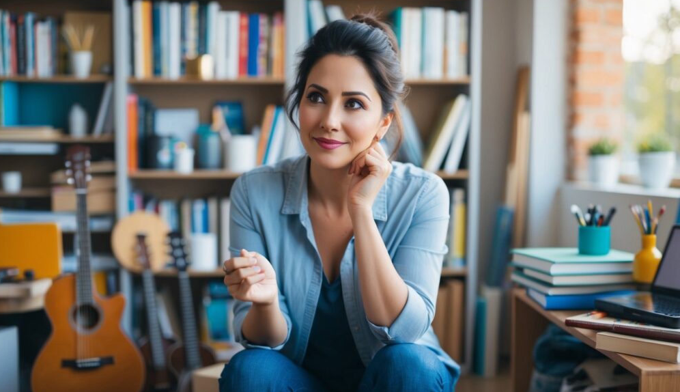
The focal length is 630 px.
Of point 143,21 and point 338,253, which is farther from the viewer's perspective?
point 143,21

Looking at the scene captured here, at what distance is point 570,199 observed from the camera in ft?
8.85

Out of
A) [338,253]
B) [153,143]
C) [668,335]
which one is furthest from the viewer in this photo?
[153,143]

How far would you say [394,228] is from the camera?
1.57 metres

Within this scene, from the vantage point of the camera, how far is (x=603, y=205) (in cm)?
234

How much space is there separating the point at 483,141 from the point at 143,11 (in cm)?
168

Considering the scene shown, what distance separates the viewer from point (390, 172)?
155 centimetres

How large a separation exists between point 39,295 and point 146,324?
0.84 metres

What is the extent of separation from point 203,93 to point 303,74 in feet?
5.13

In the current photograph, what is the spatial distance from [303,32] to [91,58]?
981 millimetres

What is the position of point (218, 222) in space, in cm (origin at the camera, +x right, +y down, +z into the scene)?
(-55, 12, 287)

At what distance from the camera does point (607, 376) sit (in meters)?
1.65

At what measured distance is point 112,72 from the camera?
9.33 feet

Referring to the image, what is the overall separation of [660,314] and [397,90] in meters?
0.77

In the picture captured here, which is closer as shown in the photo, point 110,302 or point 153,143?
point 110,302

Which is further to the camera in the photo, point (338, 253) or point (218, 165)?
point (218, 165)

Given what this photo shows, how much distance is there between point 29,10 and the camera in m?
2.97

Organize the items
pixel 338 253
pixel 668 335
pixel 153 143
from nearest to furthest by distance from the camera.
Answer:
pixel 668 335 < pixel 338 253 < pixel 153 143

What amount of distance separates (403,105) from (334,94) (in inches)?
54.0

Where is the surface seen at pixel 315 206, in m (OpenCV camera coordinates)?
(-0.06, 0.03, 1.64)

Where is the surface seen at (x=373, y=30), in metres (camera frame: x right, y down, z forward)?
(0.08, -0.39, 1.49)

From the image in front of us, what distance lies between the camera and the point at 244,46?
277cm

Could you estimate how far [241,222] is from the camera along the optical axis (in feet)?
5.17
